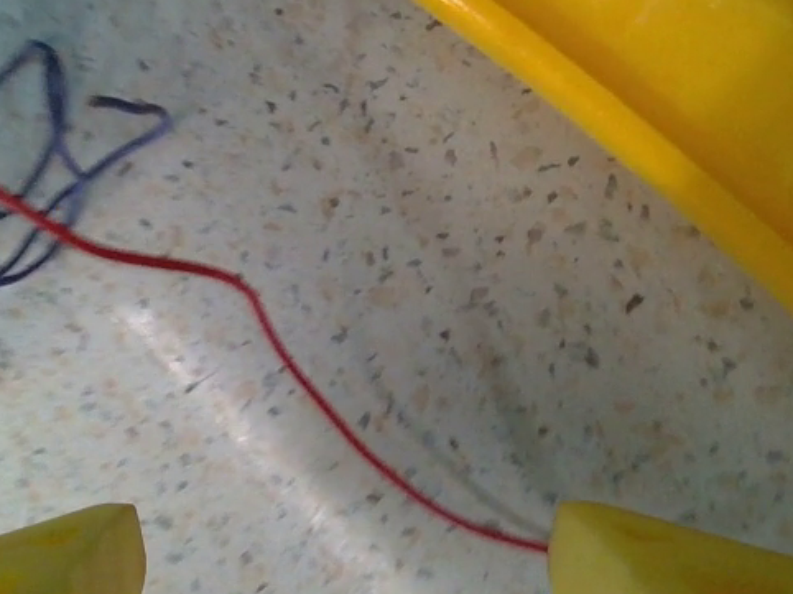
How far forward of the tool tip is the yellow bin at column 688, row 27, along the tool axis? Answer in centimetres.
0.6 centimetres.
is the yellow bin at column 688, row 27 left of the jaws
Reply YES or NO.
NO.
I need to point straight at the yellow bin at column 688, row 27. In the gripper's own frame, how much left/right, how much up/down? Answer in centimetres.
3.6 centimetres right / 6.8 centimetres up.
